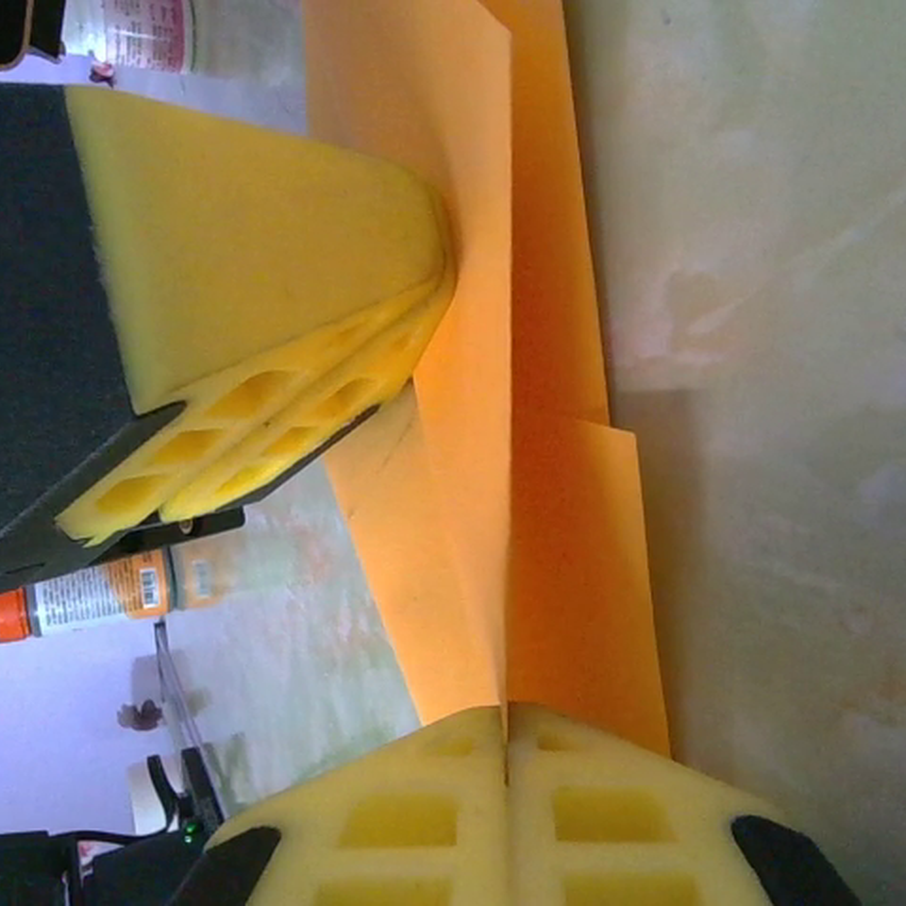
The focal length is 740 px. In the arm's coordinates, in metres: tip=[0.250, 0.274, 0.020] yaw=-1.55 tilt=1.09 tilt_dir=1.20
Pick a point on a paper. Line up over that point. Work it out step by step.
Paper: pixel (489, 499)
Where the gripper would land: (576, 721)
Gap right in the picture ≈ -0.004 m
Gap up in the picture ≈ 0.030 m
Picture right, in the arm's axes = (cos(yaw), sin(yaw)) = (cos(-1.55), sin(-1.55)) = (0.021, -1.000)
Picture up, in the arm's axes = (-sin(yaw), cos(yaw)) = (1.000, 0.021)
Move = gap right · picture right + gap up · picture up = -0.004 · (0.021, -1.000) + 0.030 · (1.000, 0.021) = (0.030, 0.005) m
Goal = tip + move = (0.250, 0.274) + (0.030, 0.005) = (0.280, 0.279) m
Distance to move = √(0.030² + 0.005²) = 0.030 m
Already lined up (within 0.02 m)? 0.030 ≥ 0.02, so no
